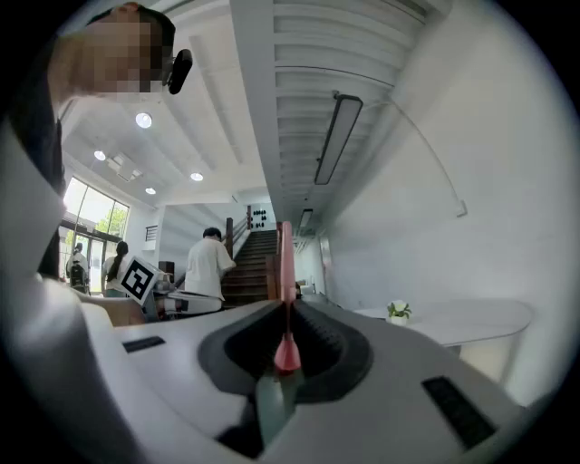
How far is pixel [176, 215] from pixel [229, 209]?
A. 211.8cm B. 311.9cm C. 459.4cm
A
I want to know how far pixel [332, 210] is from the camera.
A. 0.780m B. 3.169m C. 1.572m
B
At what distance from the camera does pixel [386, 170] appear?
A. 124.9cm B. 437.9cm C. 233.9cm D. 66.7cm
A
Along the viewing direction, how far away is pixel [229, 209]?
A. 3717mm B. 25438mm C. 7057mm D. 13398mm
A
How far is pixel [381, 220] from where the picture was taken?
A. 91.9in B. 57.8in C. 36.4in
B
